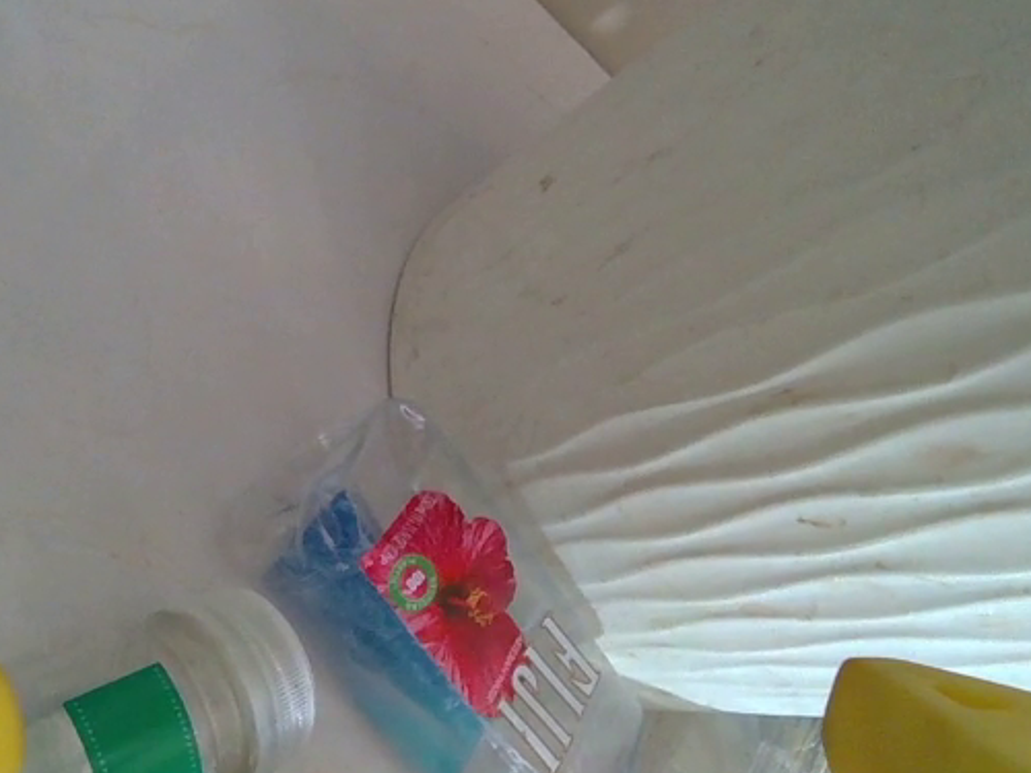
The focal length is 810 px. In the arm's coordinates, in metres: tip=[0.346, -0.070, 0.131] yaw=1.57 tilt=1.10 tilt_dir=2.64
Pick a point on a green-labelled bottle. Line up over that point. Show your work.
Green-labelled bottle: at (157, 745)
Spot straight below the gripper: (142, 735)
Offset right in the image ~ 0.003 m
Offset up in the image ~ -0.001 m
Image right, in the arm's axes = (cos(yaw), sin(yaw)) = (cos(1.57), sin(1.57)) = (0.001, 1.000)
Image up, in the arm's axes = (-sin(yaw), cos(yaw)) = (-1.000, 0.001)
Move = offset right * image right + offset up * image up = 0.003 * (0.001, 1.000) + (-0.001) * (-1.000, 0.001) = (0.001, 0.003) m
Goal = tip + move = (0.346, -0.070) + (0.001, 0.003) = (0.347, -0.067) m
Length of the move = sqrt(0.001**2 + 0.003**2) = 0.003 m
Already lined up (within 0.02 m)? 0.003 < 0.02, so yes
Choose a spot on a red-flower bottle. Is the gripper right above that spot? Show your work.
Red-flower bottle: at (467, 675)
Spot straight below the gripper: (142, 735)
Offset right in the image ~ 0.076 m
Offset up in the image ~ 0.017 m
Image right, in the arm's axes = (cos(yaw), sin(yaw)) = (cos(1.57), sin(1.57)) = (0.001, 1.000)
Image up, in the arm's axes = (-sin(yaw), cos(yaw)) = (-1.000, 0.001)
Move = offset right * image right + offset up * image up = 0.076 * (0.001, 1.000) + 0.017 * (-1.000, 0.001) = (-0.017, 0.076) m
Goal = tip + move = (0.346, -0.070) + (-0.017, 0.076) = (0.329, 0.006) m
Length of the move = sqrt((-0.017)**2 + 0.076**2) = 0.078 m
Lined up (within 0.02 m)? 0.078 >= 0.02, so no
